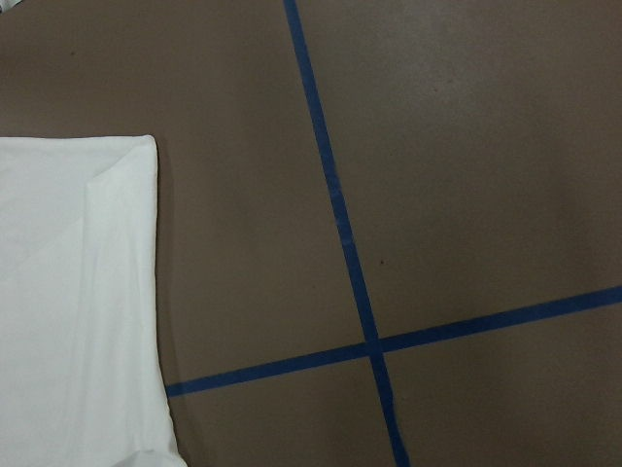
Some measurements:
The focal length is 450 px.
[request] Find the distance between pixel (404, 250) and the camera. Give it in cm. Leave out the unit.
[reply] 32.1
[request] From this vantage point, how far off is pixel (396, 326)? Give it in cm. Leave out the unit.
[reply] 31.8
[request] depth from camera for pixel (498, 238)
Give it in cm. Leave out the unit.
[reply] 30.4
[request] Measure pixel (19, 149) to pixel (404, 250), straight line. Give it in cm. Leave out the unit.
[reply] 37.7
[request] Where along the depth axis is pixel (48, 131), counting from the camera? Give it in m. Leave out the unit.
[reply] 0.425
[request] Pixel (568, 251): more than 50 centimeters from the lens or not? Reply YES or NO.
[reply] NO
